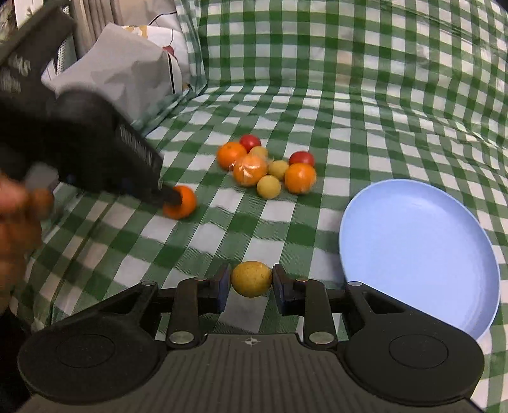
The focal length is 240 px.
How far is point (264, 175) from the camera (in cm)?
27.6
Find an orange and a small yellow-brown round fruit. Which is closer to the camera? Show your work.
Orange: pixel (300, 177), depth ≈ 26.2 cm
Small yellow-brown round fruit: pixel (251, 277), depth ≈ 12.5 cm
Comparison: 12.5 < 26.2
Closer: small yellow-brown round fruit
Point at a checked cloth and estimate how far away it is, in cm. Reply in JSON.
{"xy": [387, 89], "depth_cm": 42.3}
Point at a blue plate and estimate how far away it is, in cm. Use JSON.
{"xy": [410, 241], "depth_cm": 20.9}
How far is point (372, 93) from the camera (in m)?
0.44
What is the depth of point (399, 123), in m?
0.37
